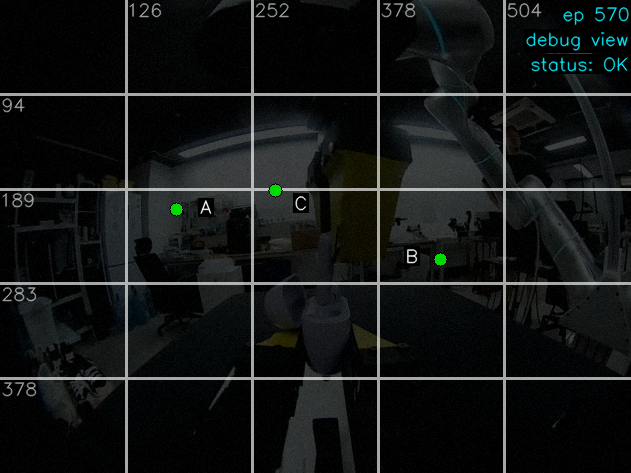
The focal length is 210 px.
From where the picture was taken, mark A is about 3.0 m away.
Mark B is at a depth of 2.8 m.
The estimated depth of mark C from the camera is 3.1 m.
